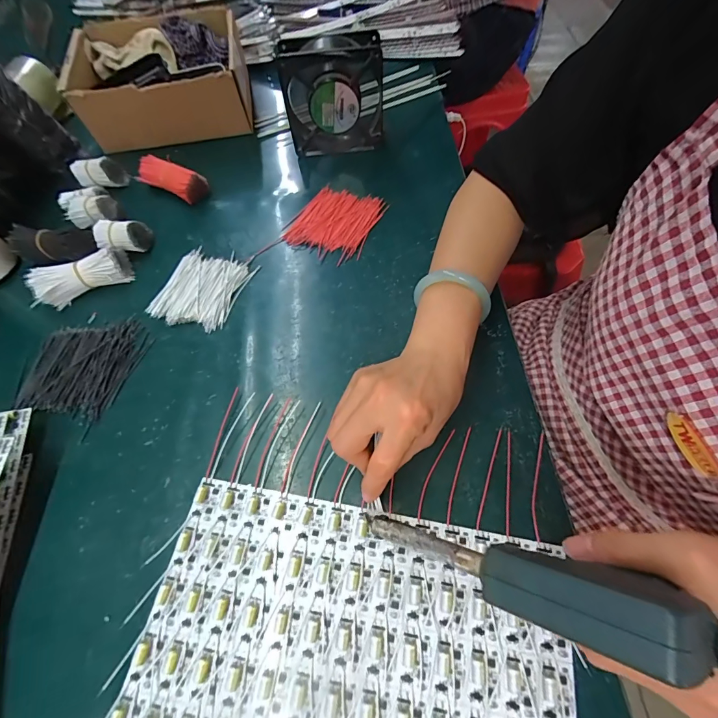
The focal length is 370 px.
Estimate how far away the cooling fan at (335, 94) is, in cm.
46.1
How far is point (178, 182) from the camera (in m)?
0.452
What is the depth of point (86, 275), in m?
0.384
